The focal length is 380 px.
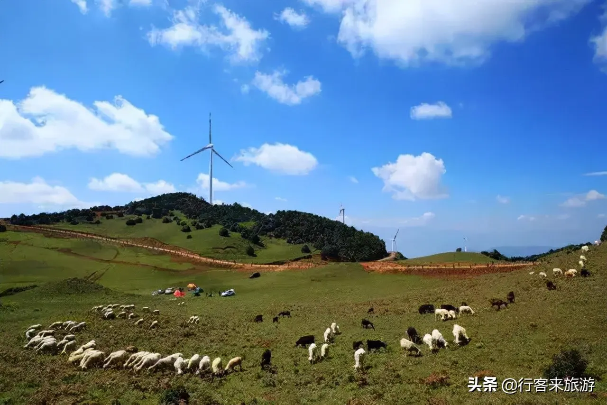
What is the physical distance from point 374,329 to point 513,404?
13489 mm

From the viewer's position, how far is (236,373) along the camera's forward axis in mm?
19391

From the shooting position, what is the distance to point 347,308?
3722cm

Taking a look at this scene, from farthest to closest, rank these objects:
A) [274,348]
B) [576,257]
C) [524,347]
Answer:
[576,257], [274,348], [524,347]

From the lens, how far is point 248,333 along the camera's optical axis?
28.2 metres

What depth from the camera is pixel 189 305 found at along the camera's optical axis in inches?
1740

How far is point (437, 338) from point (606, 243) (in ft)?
118

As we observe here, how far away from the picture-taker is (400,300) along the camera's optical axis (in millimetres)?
38469

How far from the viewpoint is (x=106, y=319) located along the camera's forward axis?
31.5 meters

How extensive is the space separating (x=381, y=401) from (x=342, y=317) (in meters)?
18.9

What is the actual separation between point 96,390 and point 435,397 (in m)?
14.0

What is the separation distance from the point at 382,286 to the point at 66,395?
41.1 m

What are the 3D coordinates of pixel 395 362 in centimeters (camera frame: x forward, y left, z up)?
(1820, -439, -762)

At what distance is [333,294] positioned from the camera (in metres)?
49.6

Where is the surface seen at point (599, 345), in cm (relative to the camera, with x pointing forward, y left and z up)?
(1762, -1364, -657)

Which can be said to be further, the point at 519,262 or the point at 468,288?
the point at 519,262

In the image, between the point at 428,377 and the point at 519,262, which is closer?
the point at 428,377

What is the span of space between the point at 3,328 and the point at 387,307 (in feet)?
102

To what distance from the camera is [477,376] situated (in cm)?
1559

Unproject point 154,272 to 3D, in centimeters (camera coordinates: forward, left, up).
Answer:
(7194, 2799, -1317)

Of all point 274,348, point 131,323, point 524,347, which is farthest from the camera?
point 131,323

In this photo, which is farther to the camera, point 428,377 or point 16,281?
point 16,281

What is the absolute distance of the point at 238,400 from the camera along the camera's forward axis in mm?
15703
